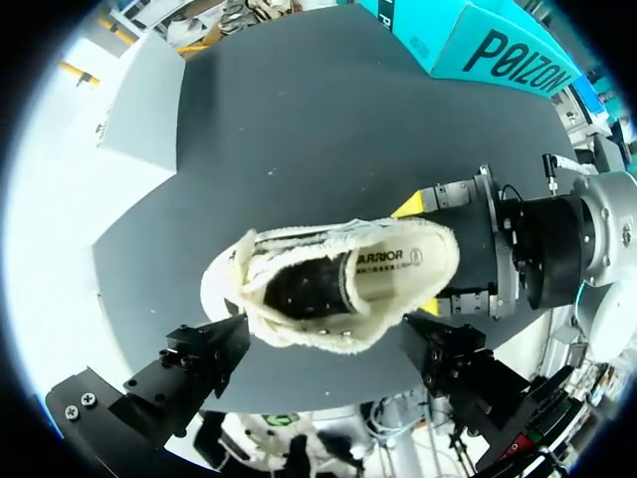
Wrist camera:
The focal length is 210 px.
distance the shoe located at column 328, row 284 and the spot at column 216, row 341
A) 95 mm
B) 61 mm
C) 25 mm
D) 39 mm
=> A
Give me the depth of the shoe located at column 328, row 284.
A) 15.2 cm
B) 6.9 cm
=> A
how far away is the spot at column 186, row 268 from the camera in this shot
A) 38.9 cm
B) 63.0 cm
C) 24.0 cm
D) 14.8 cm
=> C
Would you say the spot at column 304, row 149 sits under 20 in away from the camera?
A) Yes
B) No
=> A
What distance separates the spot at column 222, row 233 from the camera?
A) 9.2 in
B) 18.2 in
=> A
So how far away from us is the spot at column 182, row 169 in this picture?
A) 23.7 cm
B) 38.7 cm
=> A
